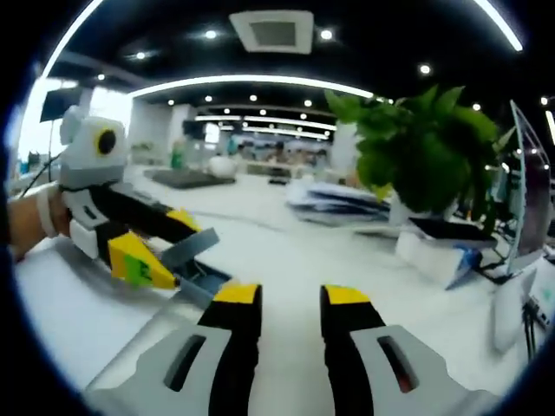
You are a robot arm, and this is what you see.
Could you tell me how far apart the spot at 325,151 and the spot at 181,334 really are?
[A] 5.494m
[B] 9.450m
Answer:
A
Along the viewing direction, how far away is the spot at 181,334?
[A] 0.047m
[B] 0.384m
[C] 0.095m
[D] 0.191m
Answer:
A
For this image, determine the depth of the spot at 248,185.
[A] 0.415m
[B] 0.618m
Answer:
B
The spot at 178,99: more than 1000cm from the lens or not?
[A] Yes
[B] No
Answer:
B
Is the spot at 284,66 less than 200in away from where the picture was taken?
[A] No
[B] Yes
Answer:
B
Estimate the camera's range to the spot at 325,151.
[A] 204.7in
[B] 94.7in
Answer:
A
